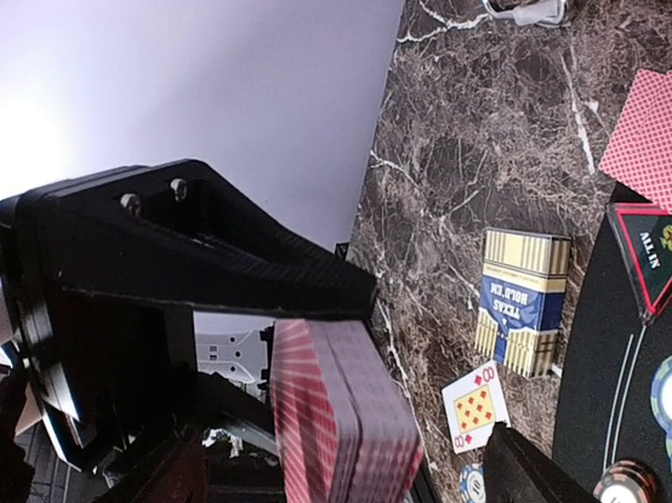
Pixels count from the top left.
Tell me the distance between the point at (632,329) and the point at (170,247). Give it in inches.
around 8.5in
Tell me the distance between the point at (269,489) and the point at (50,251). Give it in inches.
around 3.7in
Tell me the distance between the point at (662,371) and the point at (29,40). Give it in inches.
around 28.5in
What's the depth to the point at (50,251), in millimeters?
around 80mm
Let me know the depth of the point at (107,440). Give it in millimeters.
around 127mm
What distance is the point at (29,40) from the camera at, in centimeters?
around 41.3cm
